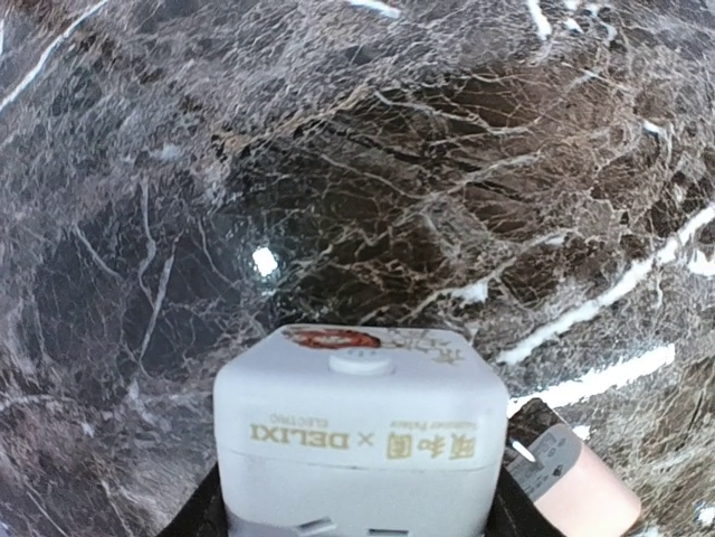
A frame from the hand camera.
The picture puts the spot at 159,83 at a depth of 13 cm.
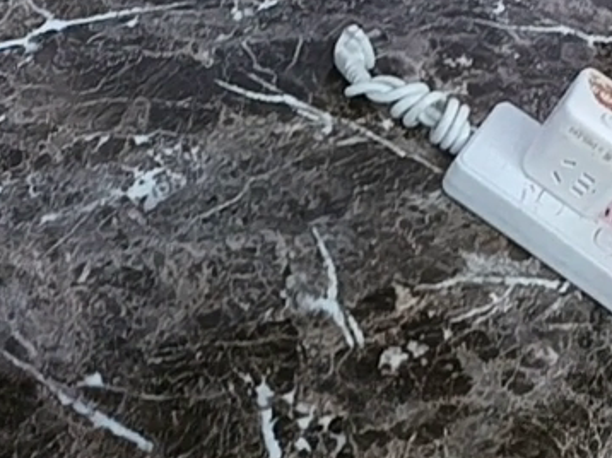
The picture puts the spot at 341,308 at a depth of 30 cm.
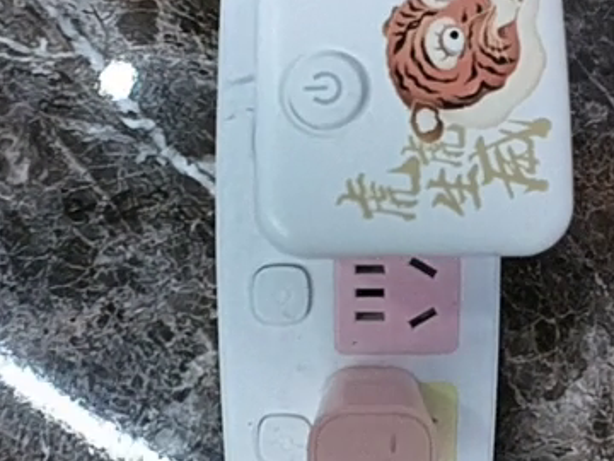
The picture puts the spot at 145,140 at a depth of 19 cm.
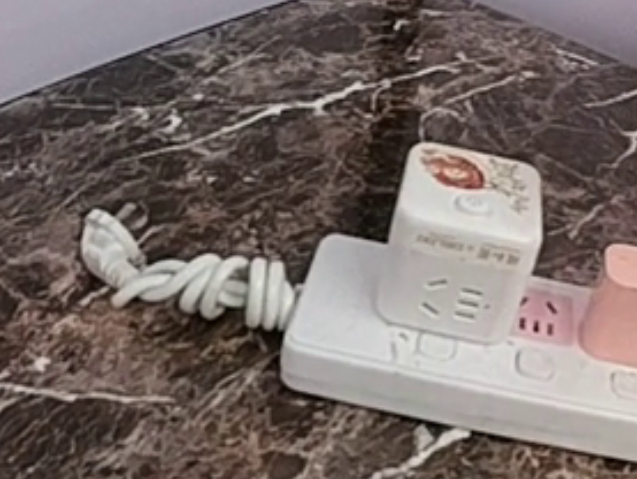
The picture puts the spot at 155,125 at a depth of 50 cm.
